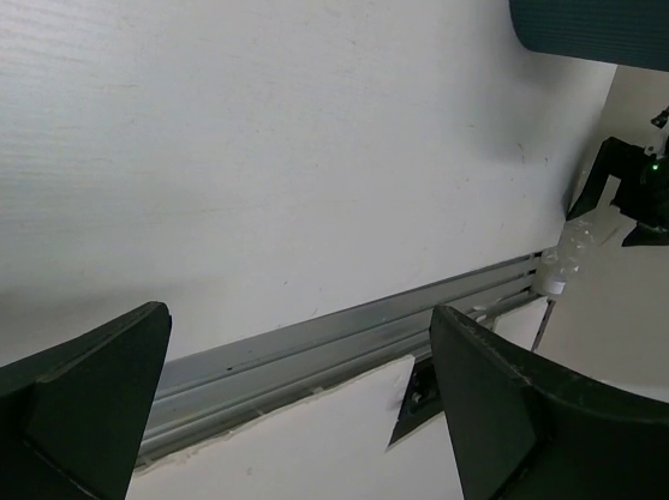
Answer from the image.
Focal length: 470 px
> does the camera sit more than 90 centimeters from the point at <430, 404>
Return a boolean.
False
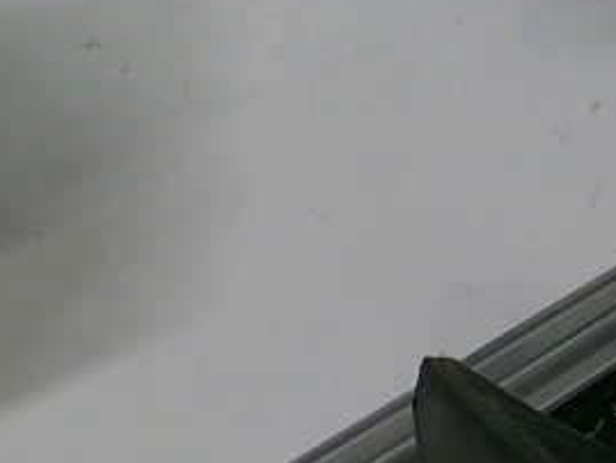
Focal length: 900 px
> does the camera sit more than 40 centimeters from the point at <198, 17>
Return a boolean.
False
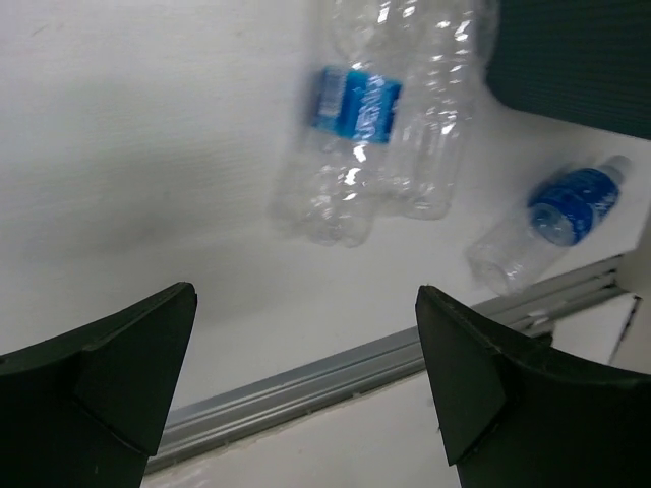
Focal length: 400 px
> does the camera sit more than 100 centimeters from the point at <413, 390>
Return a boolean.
False
